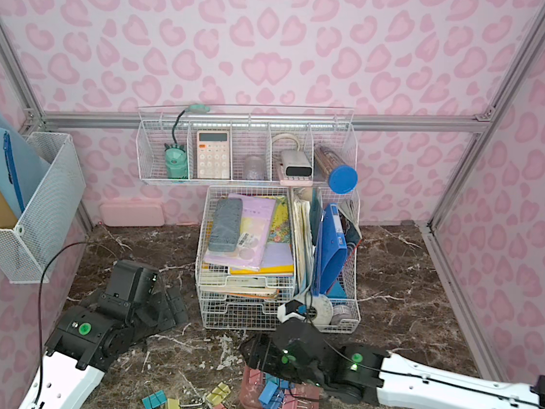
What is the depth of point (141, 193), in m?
1.171
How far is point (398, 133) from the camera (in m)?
1.019
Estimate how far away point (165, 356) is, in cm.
93.9
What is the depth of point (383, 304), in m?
1.036
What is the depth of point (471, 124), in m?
0.970
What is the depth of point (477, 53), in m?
0.861
